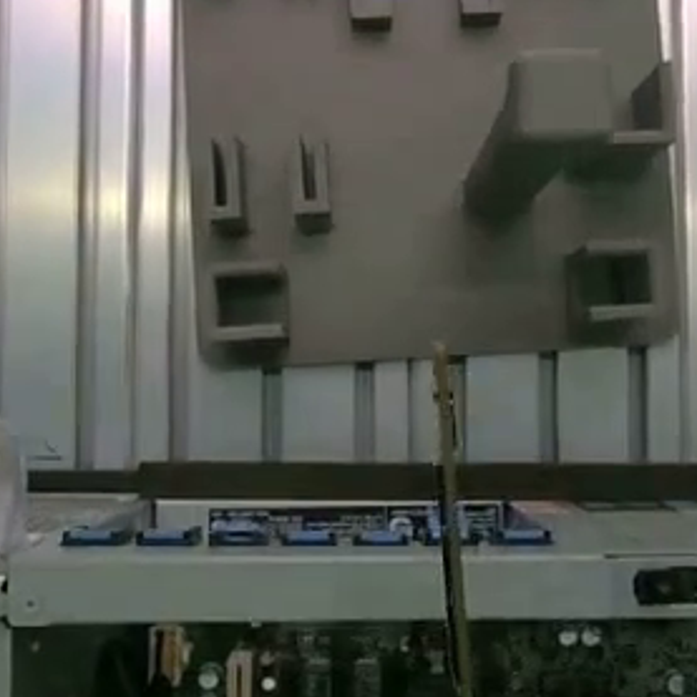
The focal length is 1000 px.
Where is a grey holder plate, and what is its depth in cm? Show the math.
Pixel: (426, 79)
Edges: (188, 117), (671, 89)
Apparent size = sqrt((671 - 188)^2 + (117 - 89)^2) = 484 px
True size ≈ 20.1 cm
Depth = focal length * true size / apparent size = 1000 * 20.1 / 484 = 41.5 cm
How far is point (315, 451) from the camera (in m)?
0.428
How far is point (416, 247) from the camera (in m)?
0.427
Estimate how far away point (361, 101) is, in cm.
42.8
